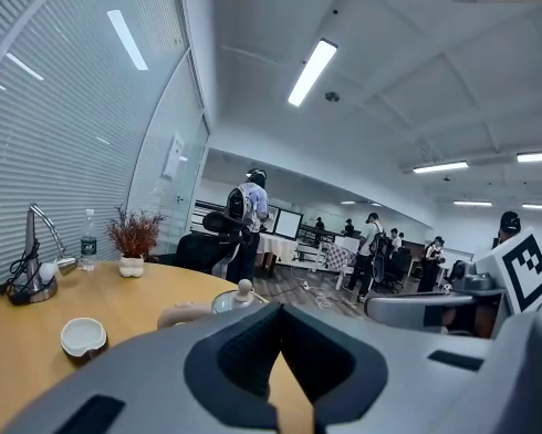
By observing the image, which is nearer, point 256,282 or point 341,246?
point 256,282

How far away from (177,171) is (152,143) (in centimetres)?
79.8

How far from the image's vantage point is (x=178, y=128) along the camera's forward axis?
1.598 meters

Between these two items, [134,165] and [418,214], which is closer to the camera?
[134,165]

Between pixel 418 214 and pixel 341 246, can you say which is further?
pixel 418 214

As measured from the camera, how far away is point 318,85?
2713 millimetres

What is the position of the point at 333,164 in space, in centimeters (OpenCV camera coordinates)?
(146.1, -125.6, 370.0)

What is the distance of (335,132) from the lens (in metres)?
3.655

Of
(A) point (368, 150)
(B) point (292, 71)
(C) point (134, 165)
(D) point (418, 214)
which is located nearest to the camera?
(C) point (134, 165)

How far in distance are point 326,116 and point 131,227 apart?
4.262 meters

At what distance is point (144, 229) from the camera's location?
0.525m

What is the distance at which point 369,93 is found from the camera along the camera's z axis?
2.466 m

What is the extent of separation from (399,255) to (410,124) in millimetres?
3025

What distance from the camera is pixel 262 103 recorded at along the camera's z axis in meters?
3.273

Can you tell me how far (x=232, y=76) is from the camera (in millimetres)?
2711

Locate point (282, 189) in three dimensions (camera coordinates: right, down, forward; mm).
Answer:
(295, -702, 4254)

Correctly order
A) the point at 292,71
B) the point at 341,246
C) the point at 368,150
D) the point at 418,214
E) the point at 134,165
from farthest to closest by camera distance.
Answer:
the point at 418,214 > the point at 368,150 > the point at 341,246 > the point at 292,71 > the point at 134,165

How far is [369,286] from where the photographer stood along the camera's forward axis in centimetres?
260.8

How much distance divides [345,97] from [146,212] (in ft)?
12.539

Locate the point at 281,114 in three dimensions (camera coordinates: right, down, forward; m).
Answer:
(0.212, -2.270, 3.382)

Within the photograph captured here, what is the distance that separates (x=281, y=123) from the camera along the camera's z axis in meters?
3.402

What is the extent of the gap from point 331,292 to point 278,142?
316.5 cm

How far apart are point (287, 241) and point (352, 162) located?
2.792 m
